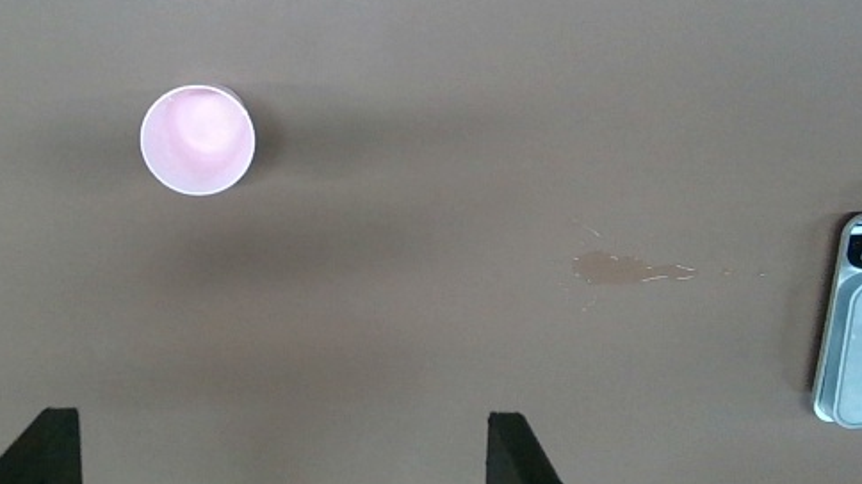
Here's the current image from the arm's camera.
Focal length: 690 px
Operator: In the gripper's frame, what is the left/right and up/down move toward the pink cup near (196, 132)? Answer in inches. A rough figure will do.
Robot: left: 4 inches; up: 2 inches
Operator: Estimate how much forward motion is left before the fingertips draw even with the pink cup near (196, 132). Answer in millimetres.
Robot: 379 millimetres
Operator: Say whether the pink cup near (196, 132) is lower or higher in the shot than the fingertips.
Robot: higher
